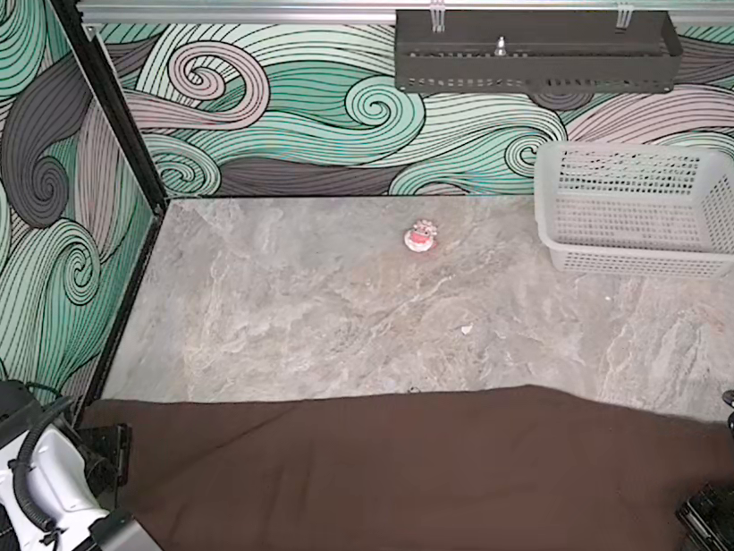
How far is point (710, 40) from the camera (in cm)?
104.6
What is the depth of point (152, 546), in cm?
43.1
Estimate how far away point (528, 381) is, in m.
0.994
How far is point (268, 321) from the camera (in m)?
1.069
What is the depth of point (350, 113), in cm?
115.4
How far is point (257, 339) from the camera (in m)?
1.045
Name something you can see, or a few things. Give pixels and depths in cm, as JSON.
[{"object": "white plastic laundry basket", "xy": [604, 208], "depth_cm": 123.0}, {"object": "small pink white cupcake toy", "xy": [422, 238], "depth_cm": 114.7}]
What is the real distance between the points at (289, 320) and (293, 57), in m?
0.432
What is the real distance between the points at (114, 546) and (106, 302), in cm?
77.7
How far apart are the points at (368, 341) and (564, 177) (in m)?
0.497
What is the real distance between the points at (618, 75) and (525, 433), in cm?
53.5
